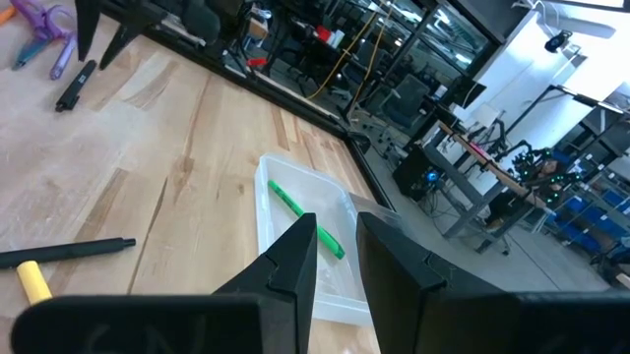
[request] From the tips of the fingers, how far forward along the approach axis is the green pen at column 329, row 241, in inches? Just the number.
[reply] 9.1
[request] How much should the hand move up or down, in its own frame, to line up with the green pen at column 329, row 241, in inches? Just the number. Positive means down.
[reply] 5.8
